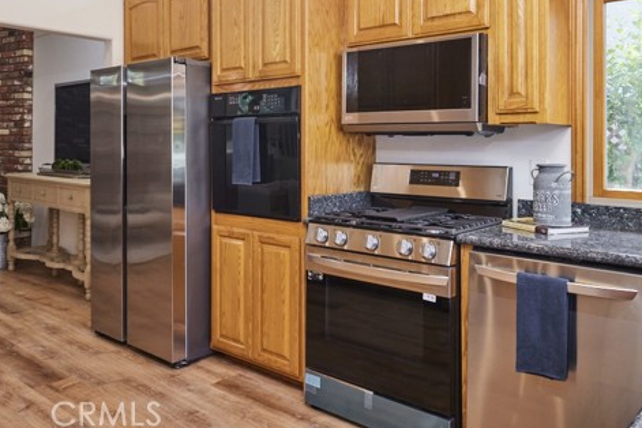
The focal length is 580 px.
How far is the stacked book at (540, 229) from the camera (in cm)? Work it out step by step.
Endpoints: (503, 221), (588, 233)
Real size ≈ 35.7 cm
Size in pixels = √((588 - 503)² + (233 - 221)²) = 86 px
Distance from the camera = focal length · real size / size in pixels = 580 · 35.7 / 86 = 240.8 cm
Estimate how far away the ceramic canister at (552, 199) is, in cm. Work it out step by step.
Endpoints: (552, 163), (552, 226)
Real size ≈ 27.1 cm
Size in pixels = 226 - 163 = 63 px
Distance from the camera = focal length · real size / size in pixels = 580 · 27.1 / 63 = 249.5 cm
